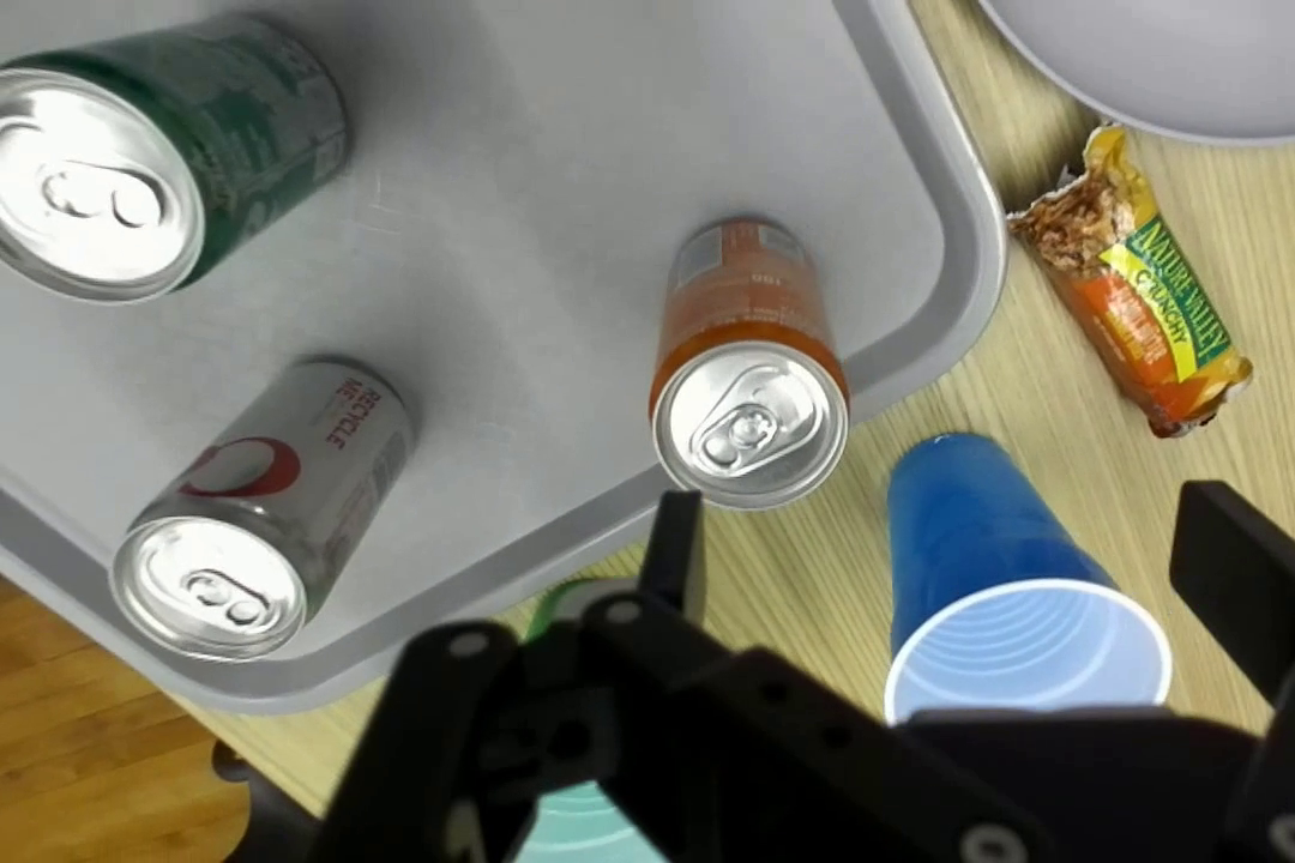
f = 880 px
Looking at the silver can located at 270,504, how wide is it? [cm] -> roughly 5.7 cm
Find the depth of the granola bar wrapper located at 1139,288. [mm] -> roughly 315 mm
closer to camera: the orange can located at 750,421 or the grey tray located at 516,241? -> the orange can
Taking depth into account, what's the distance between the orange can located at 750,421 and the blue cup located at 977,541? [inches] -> roughly 4.1 in
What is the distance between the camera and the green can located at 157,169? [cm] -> roughly 19.9 cm
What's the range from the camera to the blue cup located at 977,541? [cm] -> roughly 29.6 cm
